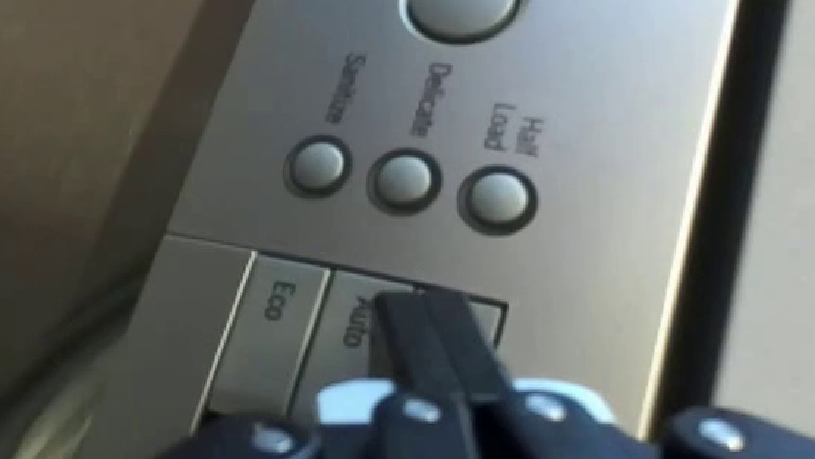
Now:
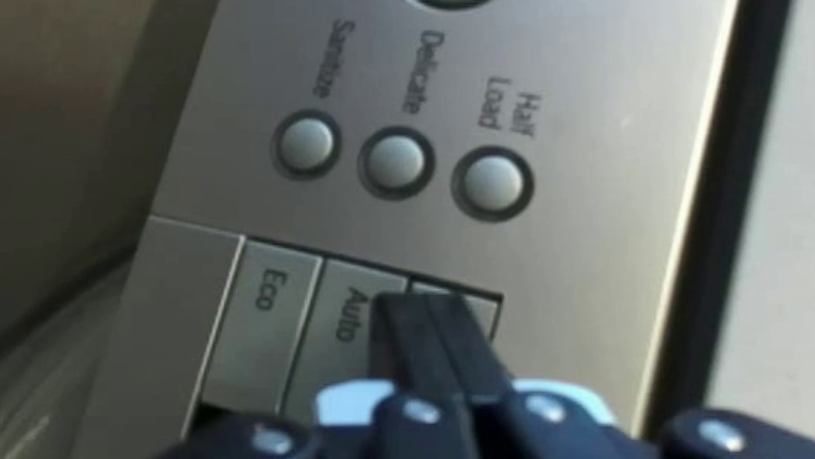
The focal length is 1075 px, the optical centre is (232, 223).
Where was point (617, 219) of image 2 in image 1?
[620, 232]
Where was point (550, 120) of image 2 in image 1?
[553, 142]
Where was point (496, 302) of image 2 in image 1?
[500, 310]
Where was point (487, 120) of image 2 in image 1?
[492, 142]
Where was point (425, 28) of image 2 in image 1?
[434, 60]
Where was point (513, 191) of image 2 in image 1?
[518, 205]
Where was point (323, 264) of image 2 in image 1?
[331, 276]
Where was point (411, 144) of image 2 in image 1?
[419, 164]
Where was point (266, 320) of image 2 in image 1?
[274, 329]
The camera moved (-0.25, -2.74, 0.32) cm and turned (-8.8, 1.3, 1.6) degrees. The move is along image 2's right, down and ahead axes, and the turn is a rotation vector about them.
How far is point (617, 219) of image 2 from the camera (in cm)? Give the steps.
Same point in image 1: (620, 232)
Lens distortion: small
Without the rotation = (620, 232) rotated by (8.8, -1.3, -1.6) degrees = (595, 56)
Shift in y = 56 - 219 = -163 px
Pixels from centre = 56 - 223 = -167 px
Depth = (focal length * move down - pixels from centre * move ahead) / shift = (1075 * (-2.74) - (-167) * 0.32) / (-163) = (-2945.5 - (-53.44)) / (-163) = -2892.06 / (-163) = 17.7 cm
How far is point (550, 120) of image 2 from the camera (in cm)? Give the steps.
Same point in image 1: (553, 142)
Lens distortion: small
Without the rotation = (553, 142) rotated by (8.8, -1.3, -1.6) degrees = (529, -35)
Shift in y = -35 - 120 = -155 px
Pixels from centre = -35 - 223 = -258 px
Depth = (focal length * move down - pixels from centre * move ahead) / shift = (1075 * (-2.74) - (-258) * 0.32) / (-155) = (-2945.5 - (-82.56)) / (-155) = -2862.94 / (-155) = 18.5 cm
